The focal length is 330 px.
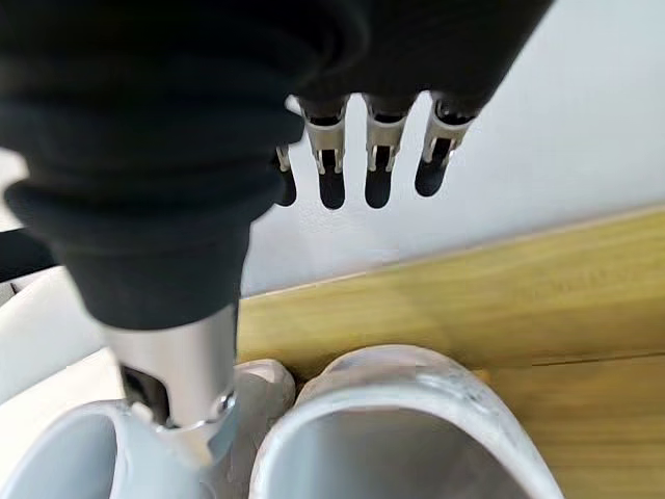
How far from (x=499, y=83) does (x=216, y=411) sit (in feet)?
0.303

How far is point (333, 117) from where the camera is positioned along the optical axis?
0.356 ft

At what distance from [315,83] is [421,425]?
0.134 meters

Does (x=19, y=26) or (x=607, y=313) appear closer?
(x=19, y=26)

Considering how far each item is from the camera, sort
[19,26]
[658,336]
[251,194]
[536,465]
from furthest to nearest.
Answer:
[658,336]
[536,465]
[251,194]
[19,26]

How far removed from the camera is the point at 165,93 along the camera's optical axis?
0.037 metres

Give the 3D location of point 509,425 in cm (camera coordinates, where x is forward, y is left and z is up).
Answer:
(9.9, -5.8, -4.9)

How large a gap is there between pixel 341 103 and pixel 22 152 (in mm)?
78

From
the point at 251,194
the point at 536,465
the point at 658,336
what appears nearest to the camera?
the point at 251,194

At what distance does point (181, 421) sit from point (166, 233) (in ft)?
0.159

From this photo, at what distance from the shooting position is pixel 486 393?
10.6 cm

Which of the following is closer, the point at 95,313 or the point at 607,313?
the point at 95,313

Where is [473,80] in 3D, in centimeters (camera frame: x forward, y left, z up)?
(6.1, -2.9, 3.5)

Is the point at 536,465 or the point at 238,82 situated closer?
the point at 238,82

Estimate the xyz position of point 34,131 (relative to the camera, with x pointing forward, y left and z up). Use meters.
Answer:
(0.039, 0.034, 0.016)

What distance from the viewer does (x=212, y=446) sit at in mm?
80

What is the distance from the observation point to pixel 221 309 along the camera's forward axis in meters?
0.063

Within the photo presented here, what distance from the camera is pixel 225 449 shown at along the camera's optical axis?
83 millimetres

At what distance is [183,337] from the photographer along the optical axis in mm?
61

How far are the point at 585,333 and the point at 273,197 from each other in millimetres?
161

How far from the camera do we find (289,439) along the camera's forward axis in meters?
0.115

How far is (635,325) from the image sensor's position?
0.138 metres
